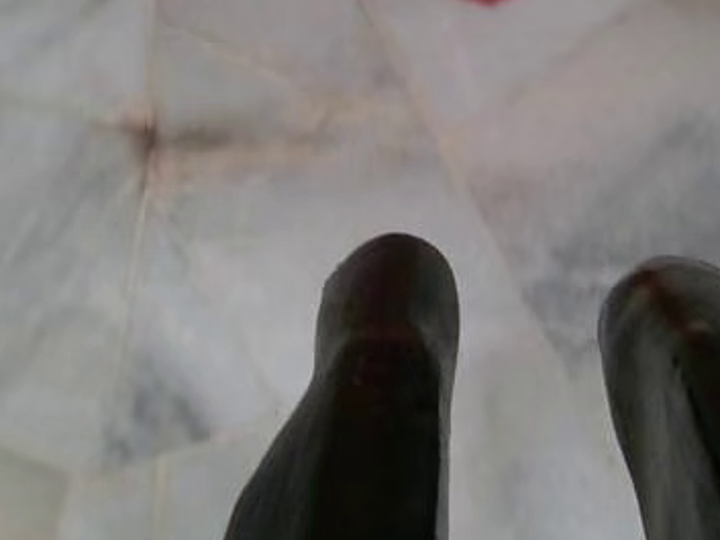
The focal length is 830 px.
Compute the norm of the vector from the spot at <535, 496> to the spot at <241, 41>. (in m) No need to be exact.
0.43 m
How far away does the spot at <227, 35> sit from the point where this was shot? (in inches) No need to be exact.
27 in
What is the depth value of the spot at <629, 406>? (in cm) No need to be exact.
9 cm
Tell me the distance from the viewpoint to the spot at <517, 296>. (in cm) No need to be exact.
63 cm
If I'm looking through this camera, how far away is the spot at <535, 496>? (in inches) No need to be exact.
25 in
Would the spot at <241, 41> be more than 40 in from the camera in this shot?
no
